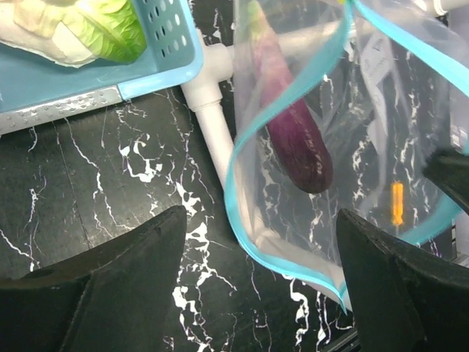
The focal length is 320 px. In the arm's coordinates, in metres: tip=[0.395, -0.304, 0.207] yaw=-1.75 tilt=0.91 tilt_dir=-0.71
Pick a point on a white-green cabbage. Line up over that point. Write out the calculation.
White-green cabbage: at (66, 24)
Where the gripper would land: (153, 172)
Gap right in the picture ≈ -0.066 m
Gap up in the picture ≈ 0.107 m
Picture right, in the arm's axes = (cos(yaw), sin(yaw)) = (cos(-1.75), sin(-1.75)) = (-0.178, -0.984)
Picture up, in the arm's axes = (-sin(yaw), cos(yaw)) = (0.984, -0.178)
Move = gap right × picture right + gap up × picture up = -0.066 × (-0.178, -0.984) + 0.107 × (0.984, -0.178) = (0.117, 0.046) m
Target = tip + move = (0.395, -0.304) + (0.117, 0.046) = (0.512, -0.258) m
Distance to move = √(0.117² + 0.046²) = 0.126 m
Lined up before moving (within 0.02 m)? 0.126 ≥ 0.02, so no
